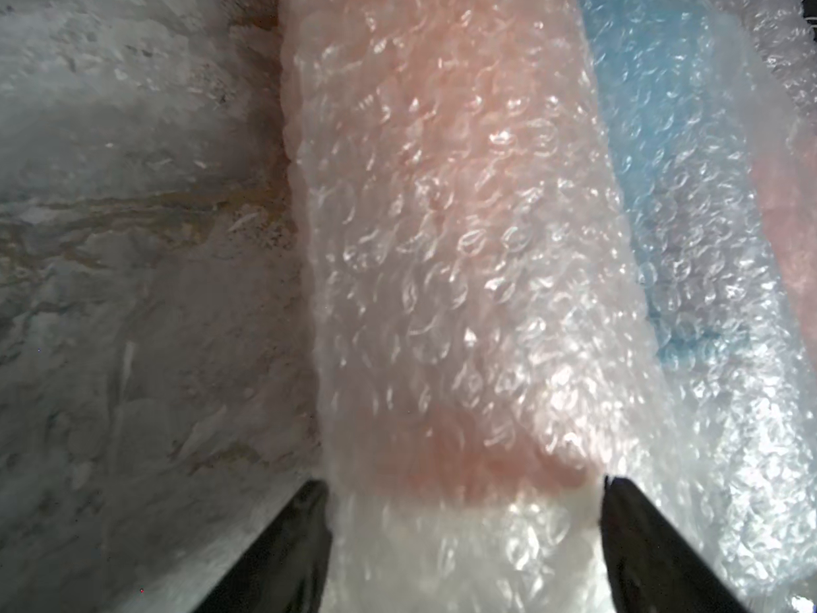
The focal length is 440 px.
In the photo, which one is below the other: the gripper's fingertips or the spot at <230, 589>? The spot at <230, 589>
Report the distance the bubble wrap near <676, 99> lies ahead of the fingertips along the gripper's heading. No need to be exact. 4in
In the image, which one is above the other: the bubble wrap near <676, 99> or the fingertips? The bubble wrap near <676, 99>
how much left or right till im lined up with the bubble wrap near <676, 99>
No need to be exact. Right by 3in
